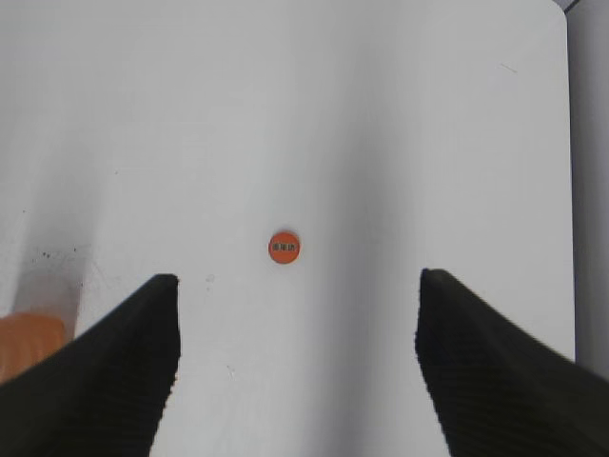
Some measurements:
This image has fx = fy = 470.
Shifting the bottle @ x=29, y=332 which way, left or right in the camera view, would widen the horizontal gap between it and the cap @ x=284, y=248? left
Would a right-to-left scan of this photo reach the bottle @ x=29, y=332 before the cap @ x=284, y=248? no
